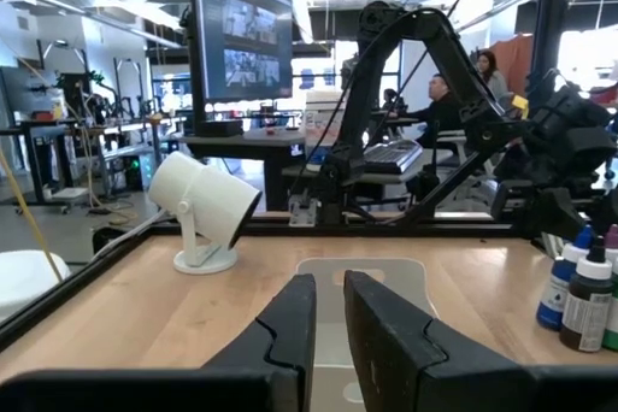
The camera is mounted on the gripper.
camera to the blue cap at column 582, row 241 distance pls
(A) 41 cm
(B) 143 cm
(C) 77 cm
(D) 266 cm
(A)
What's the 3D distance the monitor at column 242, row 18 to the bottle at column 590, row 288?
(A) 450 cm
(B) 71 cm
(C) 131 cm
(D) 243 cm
(C)
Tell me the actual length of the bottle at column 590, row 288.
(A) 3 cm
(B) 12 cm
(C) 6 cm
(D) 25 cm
(B)
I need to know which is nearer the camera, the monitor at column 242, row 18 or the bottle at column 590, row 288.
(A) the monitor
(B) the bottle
(B)
